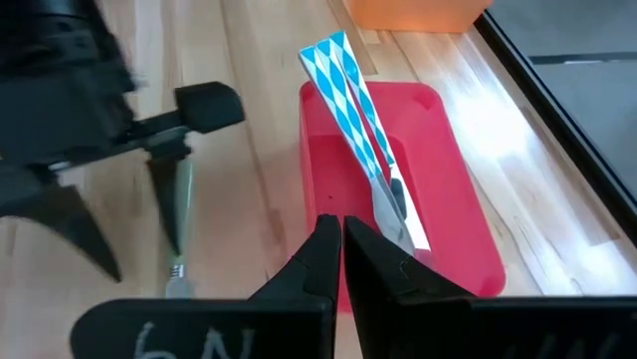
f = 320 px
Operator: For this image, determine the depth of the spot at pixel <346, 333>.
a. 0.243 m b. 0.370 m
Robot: a.
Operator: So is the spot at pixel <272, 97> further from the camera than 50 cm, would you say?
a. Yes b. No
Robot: b.
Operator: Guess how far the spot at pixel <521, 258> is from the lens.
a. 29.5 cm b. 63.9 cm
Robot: a.
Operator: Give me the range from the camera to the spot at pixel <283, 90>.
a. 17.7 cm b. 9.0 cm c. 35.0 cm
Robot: c.
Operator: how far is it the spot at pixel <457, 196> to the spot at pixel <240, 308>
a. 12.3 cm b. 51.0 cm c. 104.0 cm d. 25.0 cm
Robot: d.
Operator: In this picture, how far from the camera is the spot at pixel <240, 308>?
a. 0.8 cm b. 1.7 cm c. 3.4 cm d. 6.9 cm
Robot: c.
